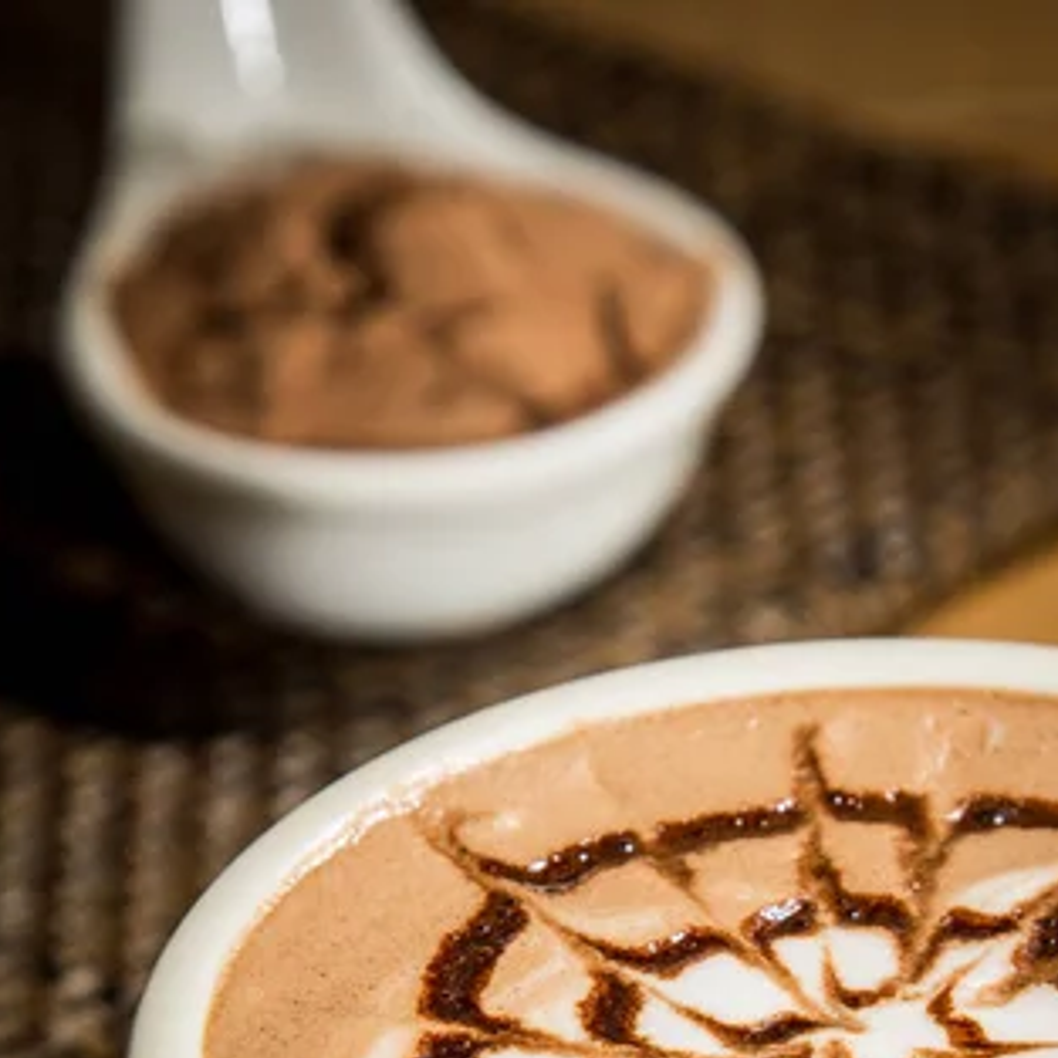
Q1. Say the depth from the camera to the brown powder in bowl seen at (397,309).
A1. Somewhere near 396mm.

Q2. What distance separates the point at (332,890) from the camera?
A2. It's 293mm away.

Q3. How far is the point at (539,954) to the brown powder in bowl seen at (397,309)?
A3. They're about 125mm apart.

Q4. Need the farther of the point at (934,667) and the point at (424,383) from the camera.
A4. The point at (424,383) is further away.

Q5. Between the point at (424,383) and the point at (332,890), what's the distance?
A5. Straight line: 110mm.

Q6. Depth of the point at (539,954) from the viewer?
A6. It's roughly 288mm from the lens.

